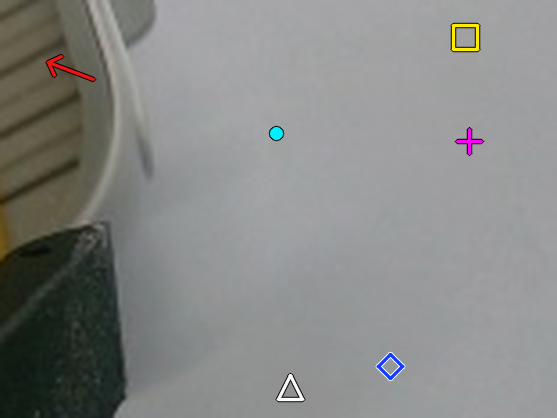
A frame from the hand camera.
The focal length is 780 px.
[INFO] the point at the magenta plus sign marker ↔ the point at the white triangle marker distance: 0.105 metres
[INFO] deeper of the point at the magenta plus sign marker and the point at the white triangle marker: the point at the magenta plus sign marker
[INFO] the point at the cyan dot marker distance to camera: 0.241 metres
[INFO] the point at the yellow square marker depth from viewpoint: 0.276 metres
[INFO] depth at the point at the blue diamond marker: 0.202 metres
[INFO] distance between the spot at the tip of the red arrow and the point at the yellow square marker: 0.148 metres
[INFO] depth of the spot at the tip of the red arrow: 0.196 metres
